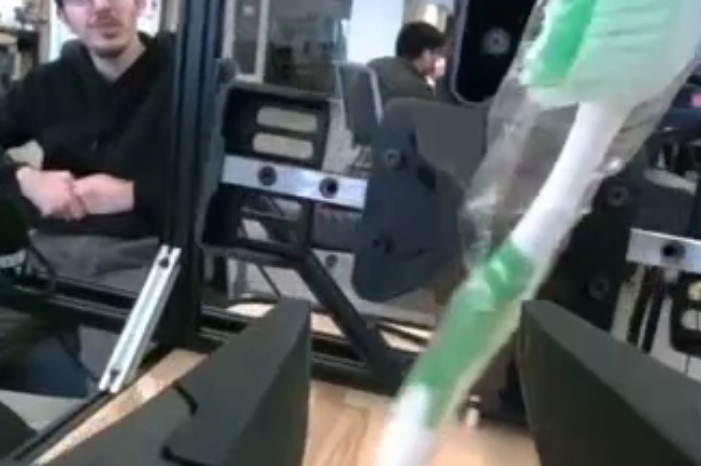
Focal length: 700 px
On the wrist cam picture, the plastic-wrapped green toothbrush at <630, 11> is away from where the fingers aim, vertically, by 4.9 cm up.
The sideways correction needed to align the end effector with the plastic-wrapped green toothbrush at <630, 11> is 2.1 cm right.
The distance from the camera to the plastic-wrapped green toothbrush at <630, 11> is 7.9 cm.
